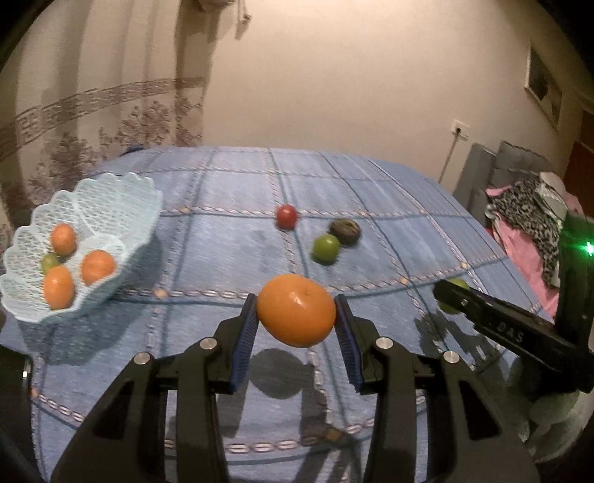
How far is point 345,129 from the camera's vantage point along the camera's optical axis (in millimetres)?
1052

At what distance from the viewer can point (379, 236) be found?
29.4 centimetres

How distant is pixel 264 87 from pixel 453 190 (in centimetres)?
140.0

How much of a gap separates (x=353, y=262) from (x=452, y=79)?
4.767ft

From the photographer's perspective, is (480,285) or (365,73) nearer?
(480,285)

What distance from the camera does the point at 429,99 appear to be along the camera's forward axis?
93.9 centimetres

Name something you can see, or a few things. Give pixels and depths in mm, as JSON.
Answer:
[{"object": "blue checked tablecloth", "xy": [230, 230], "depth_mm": 253}, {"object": "round orange fruit", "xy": [296, 315], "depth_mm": 99}, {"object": "pale blue lattice plastic basket", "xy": [123, 207], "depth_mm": 218}]

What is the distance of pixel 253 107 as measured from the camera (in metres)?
0.934

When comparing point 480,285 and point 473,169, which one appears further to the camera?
point 473,169

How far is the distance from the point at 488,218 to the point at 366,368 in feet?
5.265

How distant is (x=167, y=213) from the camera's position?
25.6 cm

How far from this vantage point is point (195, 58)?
27.11 inches

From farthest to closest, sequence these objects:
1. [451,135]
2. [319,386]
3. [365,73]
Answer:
[451,135] > [365,73] > [319,386]

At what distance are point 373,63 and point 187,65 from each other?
0.881 meters

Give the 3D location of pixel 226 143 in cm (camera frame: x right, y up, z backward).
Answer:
(-34.1, 50.3, -103.0)

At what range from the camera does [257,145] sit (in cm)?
106.2

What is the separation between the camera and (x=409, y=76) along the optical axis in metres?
0.864

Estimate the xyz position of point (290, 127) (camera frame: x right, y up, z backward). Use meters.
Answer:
(-0.024, 0.570, -1.022)
